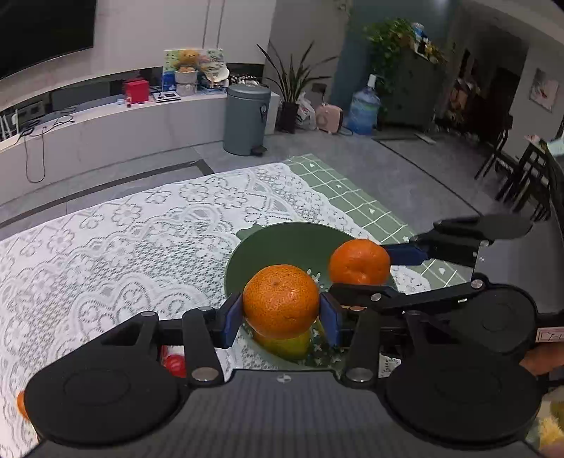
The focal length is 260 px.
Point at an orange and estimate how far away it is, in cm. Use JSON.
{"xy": [281, 298], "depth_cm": 13.8}
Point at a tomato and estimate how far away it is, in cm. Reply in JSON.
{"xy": [175, 363], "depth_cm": 23.2}
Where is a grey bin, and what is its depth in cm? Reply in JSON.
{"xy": [247, 102], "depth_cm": 129.4}
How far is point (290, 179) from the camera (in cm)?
58.1
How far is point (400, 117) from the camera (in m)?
2.536
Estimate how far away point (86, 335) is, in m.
0.243
